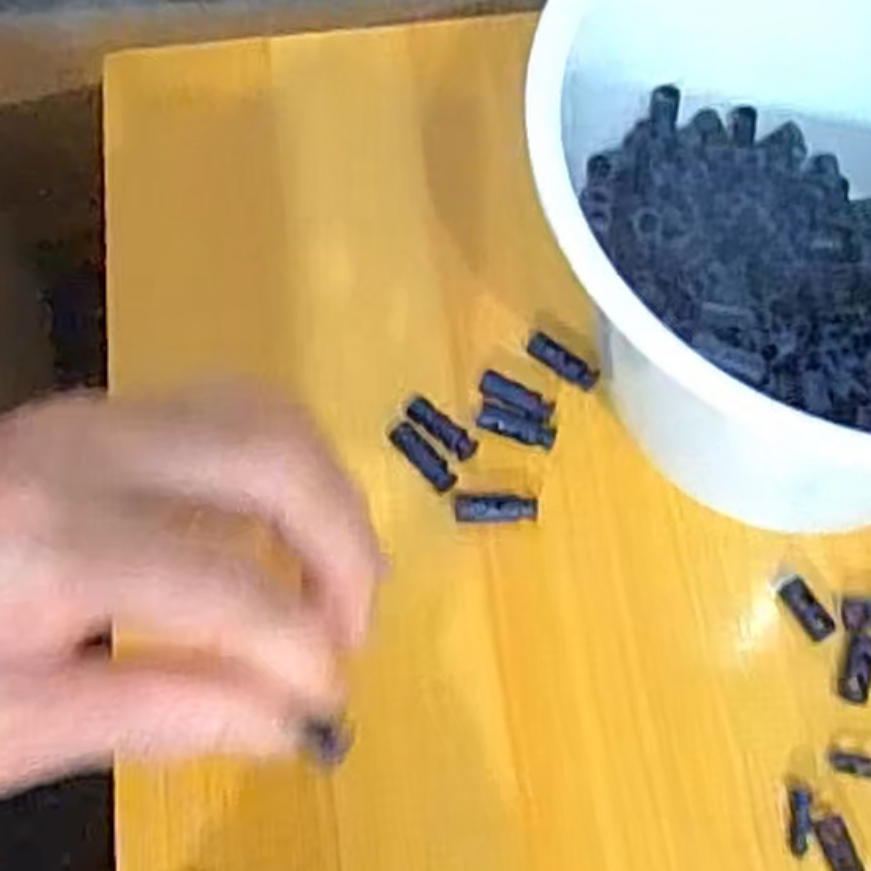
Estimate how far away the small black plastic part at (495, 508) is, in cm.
32.5
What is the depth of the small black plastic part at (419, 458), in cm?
33.2
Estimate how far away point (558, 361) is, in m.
0.343
